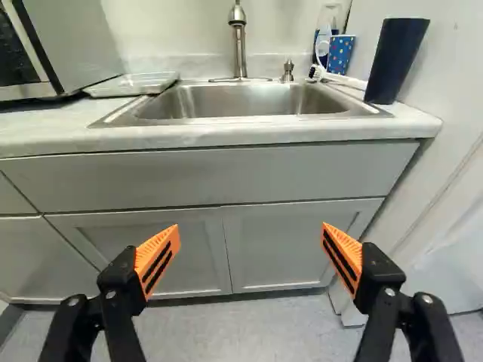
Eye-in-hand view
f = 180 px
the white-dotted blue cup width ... 7.9cm
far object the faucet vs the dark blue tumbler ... the faucet
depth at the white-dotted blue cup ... 63.7cm
